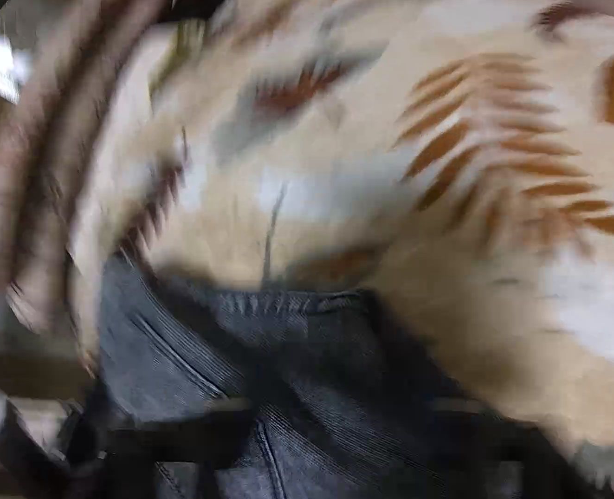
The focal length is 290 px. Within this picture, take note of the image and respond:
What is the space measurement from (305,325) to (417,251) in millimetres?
63

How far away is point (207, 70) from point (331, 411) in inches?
14.94

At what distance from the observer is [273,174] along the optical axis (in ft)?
0.622

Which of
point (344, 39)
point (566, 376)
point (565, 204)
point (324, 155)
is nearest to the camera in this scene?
point (566, 376)

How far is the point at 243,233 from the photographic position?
0.186 m

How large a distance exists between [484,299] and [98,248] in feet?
1.383

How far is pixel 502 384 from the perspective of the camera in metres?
0.091

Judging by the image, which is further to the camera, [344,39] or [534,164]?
[344,39]

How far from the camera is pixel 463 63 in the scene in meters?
0.152

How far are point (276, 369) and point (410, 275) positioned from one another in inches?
2.99

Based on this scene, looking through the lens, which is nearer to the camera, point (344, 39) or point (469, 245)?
point (469, 245)

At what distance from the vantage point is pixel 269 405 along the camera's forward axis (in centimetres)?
11.5

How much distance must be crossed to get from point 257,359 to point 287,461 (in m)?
0.052

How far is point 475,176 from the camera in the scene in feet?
0.415

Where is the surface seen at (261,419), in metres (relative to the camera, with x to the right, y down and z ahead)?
(-0.023, 0.078, 0.115)

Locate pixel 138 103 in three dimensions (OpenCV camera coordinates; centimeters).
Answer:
(-28.9, -25.1, 37.4)

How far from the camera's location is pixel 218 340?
0.133 metres

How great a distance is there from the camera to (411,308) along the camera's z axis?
4.81 inches

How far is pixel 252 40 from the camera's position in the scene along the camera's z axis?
312 millimetres

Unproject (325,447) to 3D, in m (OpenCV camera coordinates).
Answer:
(0.006, 0.087, 0.104)

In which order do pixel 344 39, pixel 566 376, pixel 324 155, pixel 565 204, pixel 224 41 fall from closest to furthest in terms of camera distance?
pixel 566 376, pixel 565 204, pixel 324 155, pixel 344 39, pixel 224 41

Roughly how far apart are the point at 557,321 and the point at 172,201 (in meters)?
0.298
